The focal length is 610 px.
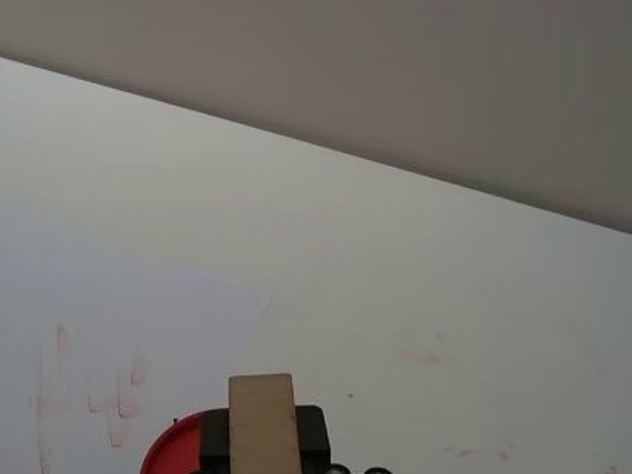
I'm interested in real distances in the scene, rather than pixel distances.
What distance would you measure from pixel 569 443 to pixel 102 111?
0.345 metres

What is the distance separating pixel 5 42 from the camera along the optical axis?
46.3cm

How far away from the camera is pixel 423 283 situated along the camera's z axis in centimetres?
32.6

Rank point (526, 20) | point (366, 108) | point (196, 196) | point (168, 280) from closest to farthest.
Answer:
1. point (168, 280)
2. point (196, 196)
3. point (526, 20)
4. point (366, 108)

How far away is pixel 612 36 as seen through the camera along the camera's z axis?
1.213ft

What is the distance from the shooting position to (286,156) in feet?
1.344

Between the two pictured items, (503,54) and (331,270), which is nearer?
(331,270)

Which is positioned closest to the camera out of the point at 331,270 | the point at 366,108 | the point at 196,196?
the point at 331,270

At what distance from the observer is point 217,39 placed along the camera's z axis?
16.61 inches

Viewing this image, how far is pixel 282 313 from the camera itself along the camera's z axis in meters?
0.285

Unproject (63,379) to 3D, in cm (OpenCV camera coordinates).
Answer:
(-9.9, 5.6, 22.6)

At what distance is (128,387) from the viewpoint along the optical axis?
9.04 inches

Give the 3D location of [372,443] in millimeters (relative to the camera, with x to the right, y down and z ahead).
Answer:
(22, 80, 233)

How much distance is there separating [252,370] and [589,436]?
14.5 cm

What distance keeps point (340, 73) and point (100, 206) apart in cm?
18.7

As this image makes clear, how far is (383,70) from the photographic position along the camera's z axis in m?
0.409

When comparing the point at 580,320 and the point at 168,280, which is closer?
the point at 168,280

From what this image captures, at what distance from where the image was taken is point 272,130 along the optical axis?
44.7cm

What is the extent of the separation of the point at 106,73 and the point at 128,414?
0.317 meters

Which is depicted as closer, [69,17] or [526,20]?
[526,20]

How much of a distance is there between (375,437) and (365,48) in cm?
26.1

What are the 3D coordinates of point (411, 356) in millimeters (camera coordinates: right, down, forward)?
(43, 55, 280)

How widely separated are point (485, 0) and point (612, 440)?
25.2 centimetres
